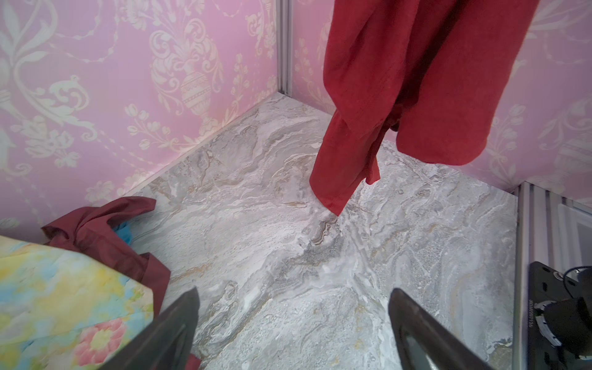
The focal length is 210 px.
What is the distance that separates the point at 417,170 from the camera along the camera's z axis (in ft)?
1.696

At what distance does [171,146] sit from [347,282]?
497mm

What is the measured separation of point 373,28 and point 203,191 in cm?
42.7

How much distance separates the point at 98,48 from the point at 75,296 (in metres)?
0.351

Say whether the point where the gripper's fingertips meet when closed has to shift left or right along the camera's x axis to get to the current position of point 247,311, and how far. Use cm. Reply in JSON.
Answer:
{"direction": "left", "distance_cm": 7.4}

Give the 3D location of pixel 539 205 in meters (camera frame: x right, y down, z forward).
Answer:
(0.543, 0.050, 0.460)

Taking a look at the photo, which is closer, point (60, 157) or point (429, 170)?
point (60, 157)

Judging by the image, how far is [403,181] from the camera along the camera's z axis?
49.6 cm

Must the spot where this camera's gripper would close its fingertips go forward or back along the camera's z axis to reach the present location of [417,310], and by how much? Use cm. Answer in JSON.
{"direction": "back", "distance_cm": 1.7}

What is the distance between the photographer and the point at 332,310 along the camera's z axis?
0.333 m

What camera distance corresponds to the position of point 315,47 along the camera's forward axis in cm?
62.6

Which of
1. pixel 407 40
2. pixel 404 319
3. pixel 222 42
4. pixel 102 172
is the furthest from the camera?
pixel 222 42

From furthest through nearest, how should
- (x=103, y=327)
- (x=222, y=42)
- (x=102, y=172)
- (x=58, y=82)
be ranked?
(x=222, y=42) → (x=102, y=172) → (x=58, y=82) → (x=103, y=327)

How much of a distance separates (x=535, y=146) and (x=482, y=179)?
4.82 inches

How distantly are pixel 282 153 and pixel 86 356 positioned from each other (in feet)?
1.476

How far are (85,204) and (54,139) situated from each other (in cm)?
13.9

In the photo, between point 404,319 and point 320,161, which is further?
point 320,161

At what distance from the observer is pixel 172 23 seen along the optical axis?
0.406 meters

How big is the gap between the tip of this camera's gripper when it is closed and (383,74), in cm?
17.7

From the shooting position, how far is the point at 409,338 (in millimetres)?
81

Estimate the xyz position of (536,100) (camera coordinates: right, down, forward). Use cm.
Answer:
(48.8, -15.2, 41.8)

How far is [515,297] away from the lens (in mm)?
349

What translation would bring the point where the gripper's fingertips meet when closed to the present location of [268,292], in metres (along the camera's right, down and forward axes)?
(-0.042, 0.122, 0.254)

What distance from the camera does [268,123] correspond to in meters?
0.622

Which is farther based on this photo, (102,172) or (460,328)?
(102,172)

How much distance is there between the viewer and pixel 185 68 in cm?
46.5

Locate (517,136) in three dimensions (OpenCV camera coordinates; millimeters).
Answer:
(500, -95, 465)
